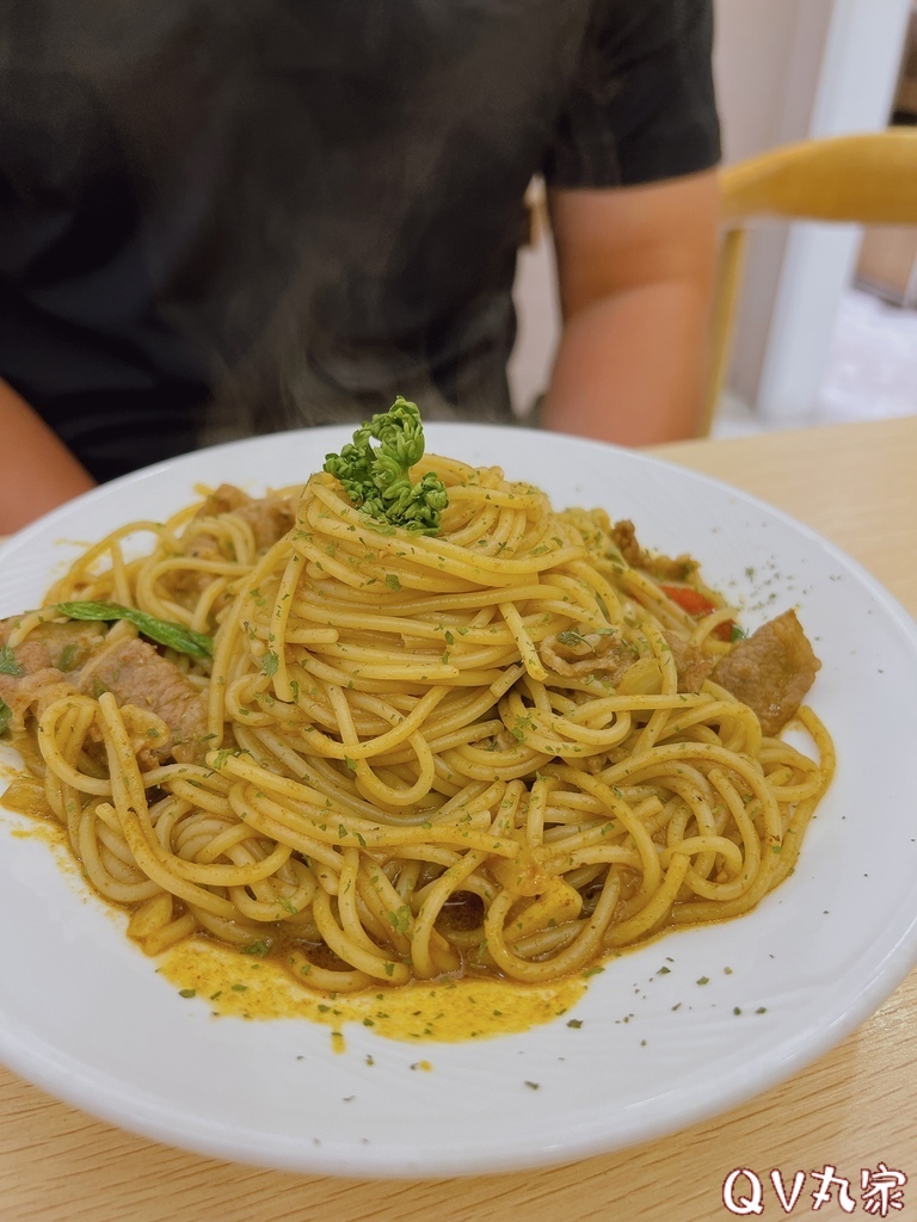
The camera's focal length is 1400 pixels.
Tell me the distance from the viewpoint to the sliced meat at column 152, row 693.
The sliced meat at column 152, row 693 sits about 364 mm away.

